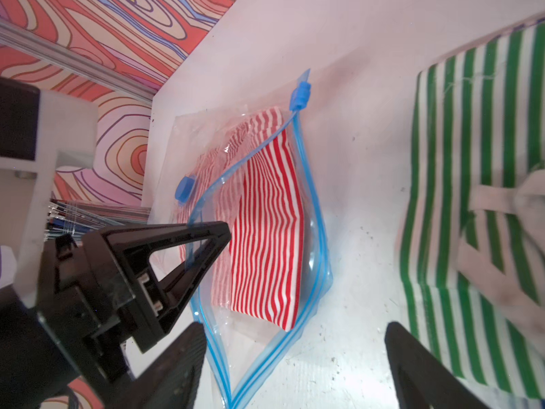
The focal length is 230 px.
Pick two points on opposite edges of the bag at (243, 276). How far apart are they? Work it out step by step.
Physical size ≈ 37.2 cm
Opposite edges: (224, 108), (256, 390)
Size in pixels = √((256 − 224)² + (390 − 108)²) = 284 px
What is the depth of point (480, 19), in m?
0.161
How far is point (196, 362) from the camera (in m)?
0.085
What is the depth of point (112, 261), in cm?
11.5
